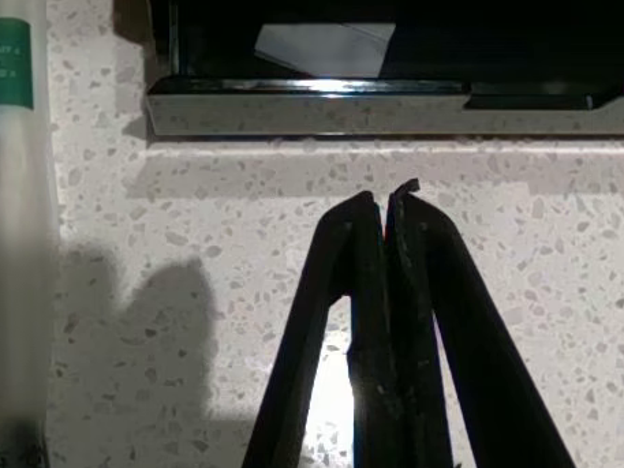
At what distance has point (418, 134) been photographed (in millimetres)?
295

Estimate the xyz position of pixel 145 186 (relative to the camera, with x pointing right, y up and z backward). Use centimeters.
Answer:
(-5.3, 1.5, -28.0)

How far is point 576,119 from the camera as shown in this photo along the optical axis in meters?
0.27

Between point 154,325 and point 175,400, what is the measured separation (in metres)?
0.02

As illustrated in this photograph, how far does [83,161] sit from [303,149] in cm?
7.0

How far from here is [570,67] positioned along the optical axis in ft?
0.90

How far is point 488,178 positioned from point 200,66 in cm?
10.1

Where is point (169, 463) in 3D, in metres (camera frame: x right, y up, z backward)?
(-0.044, -0.070, -0.266)

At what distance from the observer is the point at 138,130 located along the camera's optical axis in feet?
0.93

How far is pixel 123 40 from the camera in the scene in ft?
0.94

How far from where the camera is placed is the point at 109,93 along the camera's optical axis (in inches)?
11.18

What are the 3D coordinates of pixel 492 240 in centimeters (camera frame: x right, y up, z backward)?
(5.9, -0.2, -29.2)

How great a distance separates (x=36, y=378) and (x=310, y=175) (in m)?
0.11

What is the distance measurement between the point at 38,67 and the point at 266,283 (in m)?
0.10

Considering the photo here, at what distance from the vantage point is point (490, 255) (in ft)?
0.95

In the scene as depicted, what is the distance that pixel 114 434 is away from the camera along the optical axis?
0.27 metres

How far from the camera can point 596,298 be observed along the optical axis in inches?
11.53

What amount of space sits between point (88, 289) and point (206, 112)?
6.9 cm
